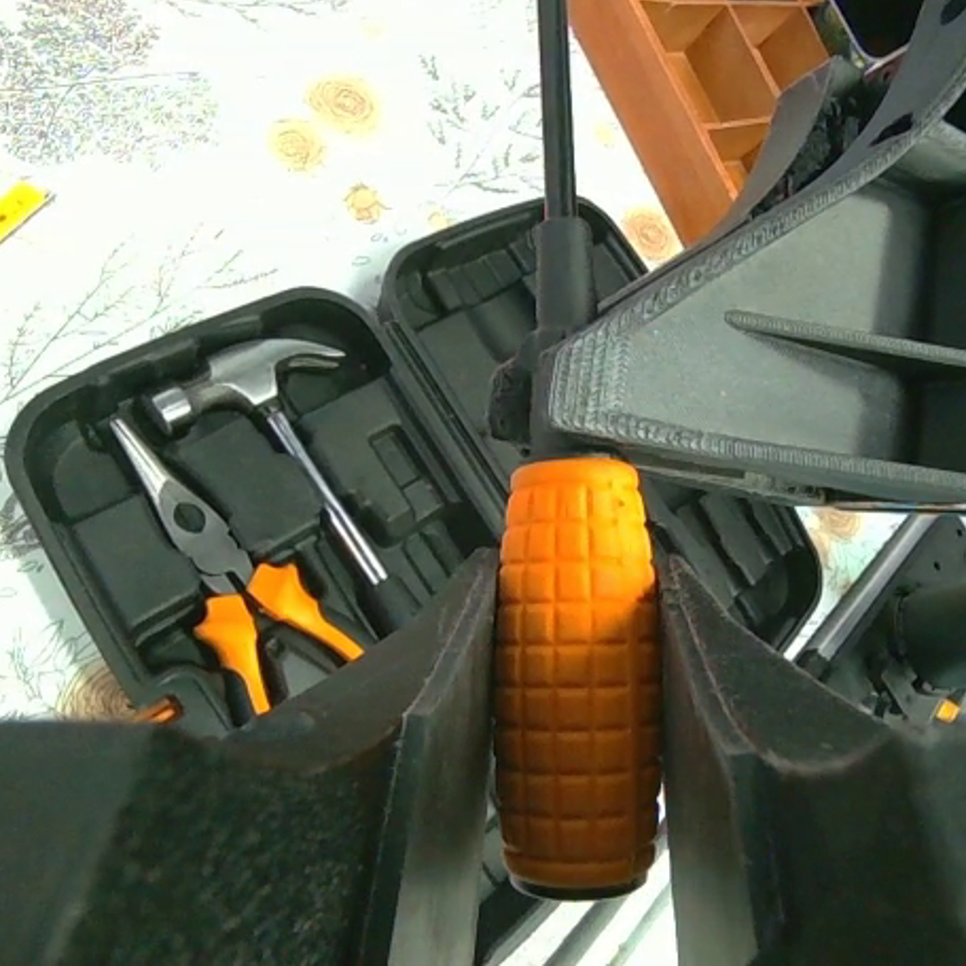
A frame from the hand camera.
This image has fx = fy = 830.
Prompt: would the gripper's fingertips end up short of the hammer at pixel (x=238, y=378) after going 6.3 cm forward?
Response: yes

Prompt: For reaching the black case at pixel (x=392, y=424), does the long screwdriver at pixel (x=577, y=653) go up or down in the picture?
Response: up

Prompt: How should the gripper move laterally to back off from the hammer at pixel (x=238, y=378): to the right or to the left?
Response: right

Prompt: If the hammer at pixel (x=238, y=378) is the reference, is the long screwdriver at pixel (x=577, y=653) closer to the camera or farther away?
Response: closer

